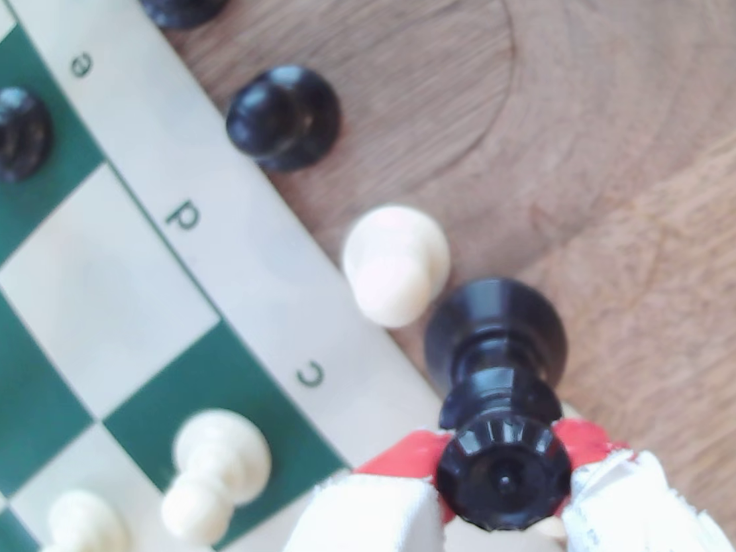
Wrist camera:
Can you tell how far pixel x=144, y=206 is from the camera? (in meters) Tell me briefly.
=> The camera is separated from pixel x=144, y=206 by 0.147 m.
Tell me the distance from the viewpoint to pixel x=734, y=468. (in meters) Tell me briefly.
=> From the lens, pixel x=734, y=468 is about 0.151 m away.
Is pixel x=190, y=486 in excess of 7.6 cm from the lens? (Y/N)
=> Y
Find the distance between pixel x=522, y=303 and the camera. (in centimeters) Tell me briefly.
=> Measured from the camera, pixel x=522, y=303 is 13.4 cm away.
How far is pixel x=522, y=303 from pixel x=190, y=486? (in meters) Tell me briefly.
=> Going straight from pixel x=522, y=303 to pixel x=190, y=486 covers 0.064 m.
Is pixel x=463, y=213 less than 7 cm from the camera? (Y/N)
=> N
